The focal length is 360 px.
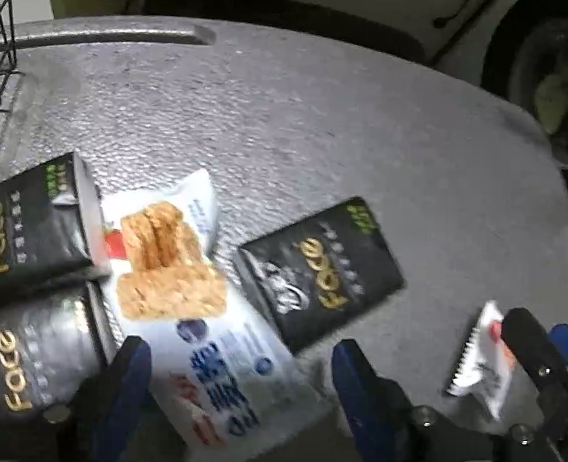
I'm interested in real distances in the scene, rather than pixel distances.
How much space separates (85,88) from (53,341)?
0.13 m

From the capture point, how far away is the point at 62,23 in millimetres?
163

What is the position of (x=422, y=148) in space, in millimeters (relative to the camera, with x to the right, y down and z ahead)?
(89, -53, 216)

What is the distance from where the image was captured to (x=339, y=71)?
0.21 meters

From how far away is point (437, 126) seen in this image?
0.23 meters

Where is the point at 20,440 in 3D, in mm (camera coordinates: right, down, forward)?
(-60, 49, 56)

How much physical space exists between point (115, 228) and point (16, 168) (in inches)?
2.60

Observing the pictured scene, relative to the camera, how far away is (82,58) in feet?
0.54

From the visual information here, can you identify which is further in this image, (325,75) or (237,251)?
(325,75)

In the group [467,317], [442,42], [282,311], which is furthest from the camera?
[442,42]

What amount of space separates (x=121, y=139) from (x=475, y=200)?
216mm

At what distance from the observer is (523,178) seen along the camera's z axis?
0.25m

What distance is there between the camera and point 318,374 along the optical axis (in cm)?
15.0

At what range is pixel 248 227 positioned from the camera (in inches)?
6.38

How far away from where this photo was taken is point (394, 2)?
2.185 ft

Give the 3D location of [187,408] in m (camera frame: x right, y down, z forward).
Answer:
(-0.035, 0.066, 0.119)

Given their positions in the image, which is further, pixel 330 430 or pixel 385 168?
pixel 385 168

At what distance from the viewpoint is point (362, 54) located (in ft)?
0.75

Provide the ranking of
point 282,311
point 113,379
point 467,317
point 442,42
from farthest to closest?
point 442,42 > point 467,317 > point 282,311 > point 113,379

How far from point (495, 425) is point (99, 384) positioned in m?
0.22

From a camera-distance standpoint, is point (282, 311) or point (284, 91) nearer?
point (282, 311)

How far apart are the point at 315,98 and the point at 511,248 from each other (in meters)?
0.17

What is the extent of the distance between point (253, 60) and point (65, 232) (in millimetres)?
145
